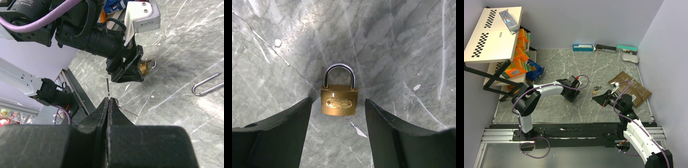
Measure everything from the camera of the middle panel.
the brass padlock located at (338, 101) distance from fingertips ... 1.2cm.
